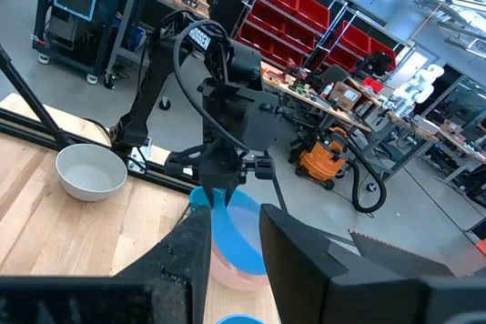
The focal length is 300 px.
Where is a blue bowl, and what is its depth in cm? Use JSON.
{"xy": [235, 218], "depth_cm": 61.3}
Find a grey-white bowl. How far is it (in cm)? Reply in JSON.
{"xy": [91, 169], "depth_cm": 78.9}
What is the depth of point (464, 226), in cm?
436.2
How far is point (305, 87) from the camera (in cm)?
344.7
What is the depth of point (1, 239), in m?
0.559
